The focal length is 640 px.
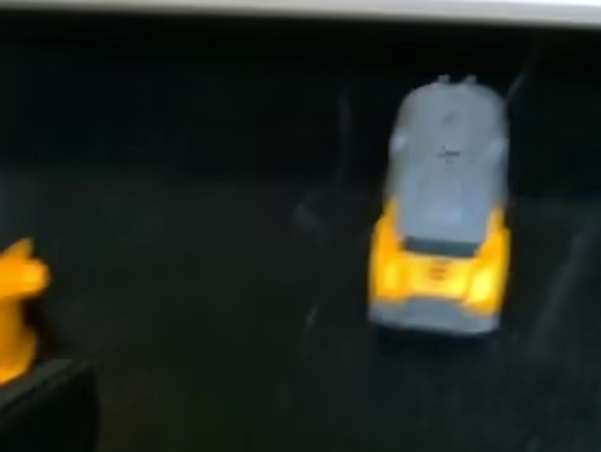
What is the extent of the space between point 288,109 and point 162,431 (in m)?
0.191

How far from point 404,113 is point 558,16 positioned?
0.086 m

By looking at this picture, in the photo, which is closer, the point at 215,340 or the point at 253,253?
the point at 215,340

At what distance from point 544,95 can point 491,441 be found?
0.664 feet

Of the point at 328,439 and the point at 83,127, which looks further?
the point at 83,127

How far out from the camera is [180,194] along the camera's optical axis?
36.2 centimetres

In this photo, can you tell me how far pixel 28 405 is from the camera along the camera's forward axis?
0.086m

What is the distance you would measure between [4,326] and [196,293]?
0.085 metres

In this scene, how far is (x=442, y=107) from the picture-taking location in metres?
0.280

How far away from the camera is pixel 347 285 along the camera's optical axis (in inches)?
12.57

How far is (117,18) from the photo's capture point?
0.441m

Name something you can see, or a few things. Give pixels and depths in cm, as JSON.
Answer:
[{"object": "toy truck", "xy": [440, 210], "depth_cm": 25.6}]

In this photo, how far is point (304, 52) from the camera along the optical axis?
0.405 metres

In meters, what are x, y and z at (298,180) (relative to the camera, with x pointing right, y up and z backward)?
(0.000, 0.025, -0.355)

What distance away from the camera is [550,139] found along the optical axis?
1.138ft

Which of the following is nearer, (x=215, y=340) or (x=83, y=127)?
(x=215, y=340)

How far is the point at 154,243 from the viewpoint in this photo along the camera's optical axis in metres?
0.347

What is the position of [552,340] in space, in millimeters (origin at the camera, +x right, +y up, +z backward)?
(119, -54, -290)
